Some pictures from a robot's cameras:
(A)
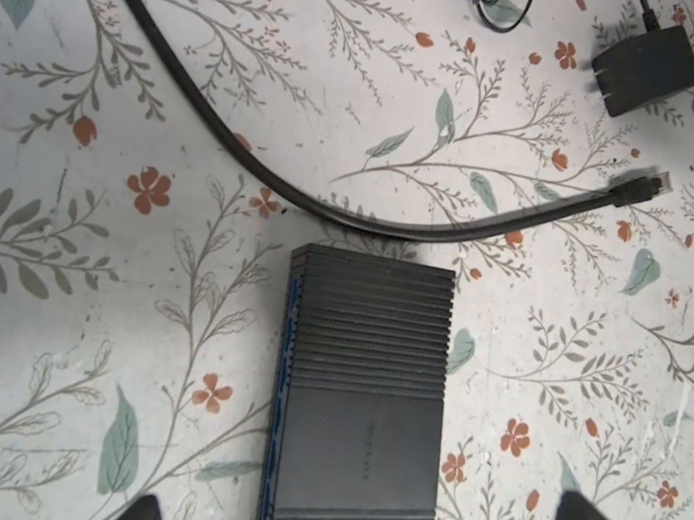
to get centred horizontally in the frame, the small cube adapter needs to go left.
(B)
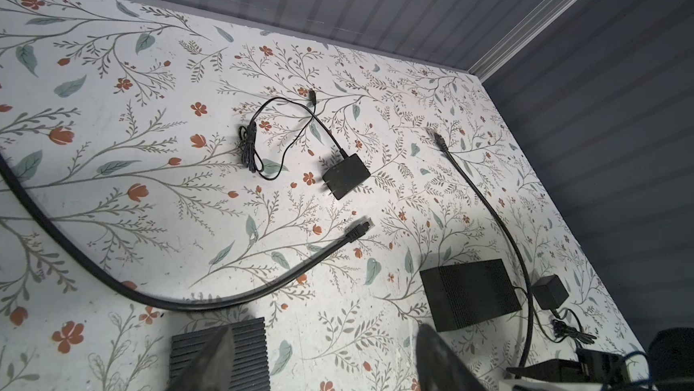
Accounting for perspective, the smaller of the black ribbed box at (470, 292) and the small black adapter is the small black adapter.
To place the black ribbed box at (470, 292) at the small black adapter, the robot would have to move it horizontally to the left in the image.
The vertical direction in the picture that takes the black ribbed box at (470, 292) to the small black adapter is up.
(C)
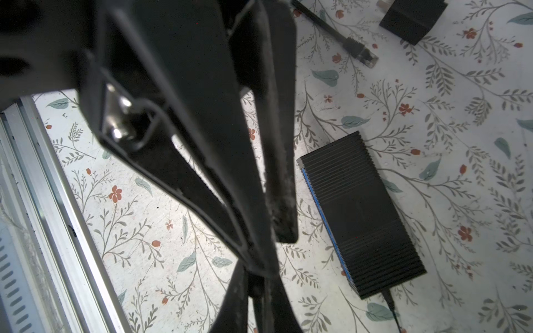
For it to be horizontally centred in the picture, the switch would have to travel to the left.
